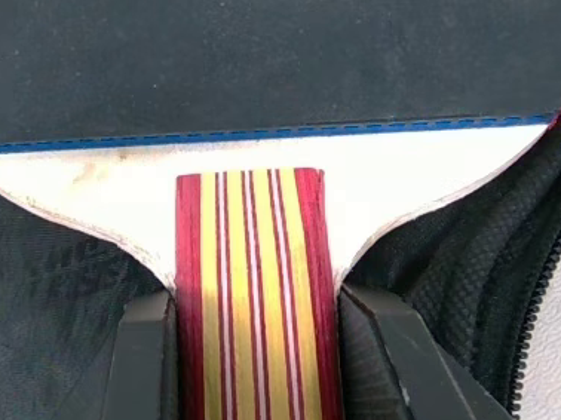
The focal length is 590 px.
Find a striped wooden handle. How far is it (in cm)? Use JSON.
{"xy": [257, 396], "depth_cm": 8.0}
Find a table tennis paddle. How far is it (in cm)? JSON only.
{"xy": [248, 12], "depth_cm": 11.4}
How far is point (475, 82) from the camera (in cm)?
10.5
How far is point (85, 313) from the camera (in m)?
0.12
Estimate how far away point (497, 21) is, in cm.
10.9
